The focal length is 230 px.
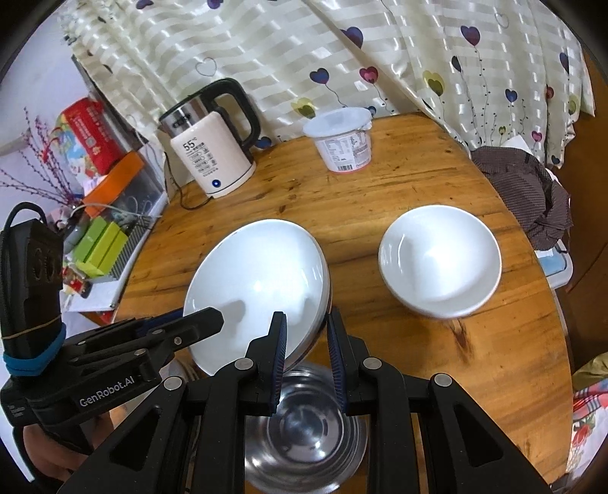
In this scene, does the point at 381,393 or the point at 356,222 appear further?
the point at 356,222

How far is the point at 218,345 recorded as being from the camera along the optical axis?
159 mm

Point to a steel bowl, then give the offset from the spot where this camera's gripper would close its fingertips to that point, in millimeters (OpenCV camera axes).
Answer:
(304, 425), offset (0, 121, 49)

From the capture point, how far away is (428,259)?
0.206 metres

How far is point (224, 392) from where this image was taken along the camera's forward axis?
2.44 inches

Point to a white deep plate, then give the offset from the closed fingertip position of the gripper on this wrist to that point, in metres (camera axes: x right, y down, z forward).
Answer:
(258, 281), offset (-0.037, -0.018, 0.056)

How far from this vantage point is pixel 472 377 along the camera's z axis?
14.7 centimetres

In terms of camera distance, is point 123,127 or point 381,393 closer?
point 381,393

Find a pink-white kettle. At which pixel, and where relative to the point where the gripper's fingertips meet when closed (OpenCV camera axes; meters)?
[212,152], offset (-0.187, -0.255, 0.292)

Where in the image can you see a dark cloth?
(528,190)

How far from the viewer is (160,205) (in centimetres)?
68.9

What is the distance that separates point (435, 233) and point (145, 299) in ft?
1.628

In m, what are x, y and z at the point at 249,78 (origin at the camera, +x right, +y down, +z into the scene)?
(-0.129, -0.430, 0.427)

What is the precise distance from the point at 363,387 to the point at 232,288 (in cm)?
13.7

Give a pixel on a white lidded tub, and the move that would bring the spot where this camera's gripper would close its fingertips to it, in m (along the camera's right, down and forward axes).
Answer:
(342,140), offset (0.058, -0.216, 0.194)

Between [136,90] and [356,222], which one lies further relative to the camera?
[136,90]

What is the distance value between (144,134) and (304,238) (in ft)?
2.040

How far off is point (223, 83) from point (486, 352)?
57.8cm

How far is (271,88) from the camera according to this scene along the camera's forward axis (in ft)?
1.525

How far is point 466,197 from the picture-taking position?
0.259 metres

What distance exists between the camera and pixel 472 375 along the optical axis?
0.148 metres

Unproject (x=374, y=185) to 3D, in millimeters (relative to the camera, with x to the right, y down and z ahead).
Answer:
(110, -113, 337)
